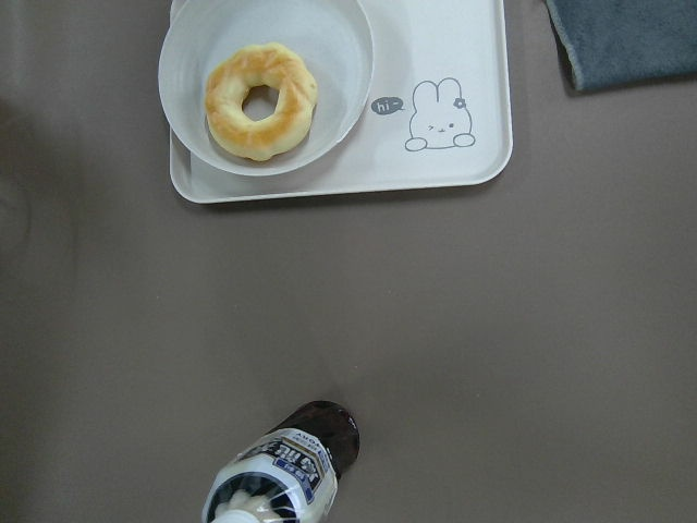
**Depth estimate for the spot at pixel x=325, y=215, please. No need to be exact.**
The camera sees the spot at pixel x=325, y=215 at a depth of 18 inches.

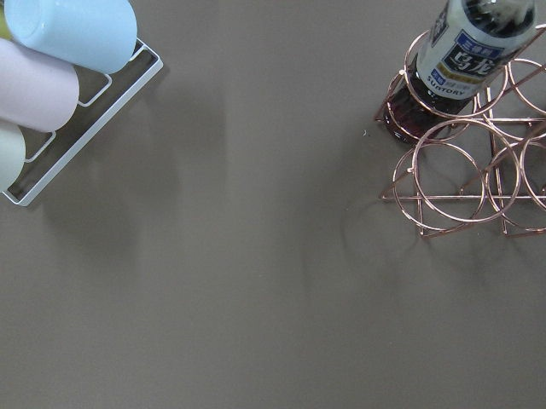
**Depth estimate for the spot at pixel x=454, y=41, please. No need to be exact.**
The camera sees the spot at pixel x=454, y=41 at a depth of 11 inches.

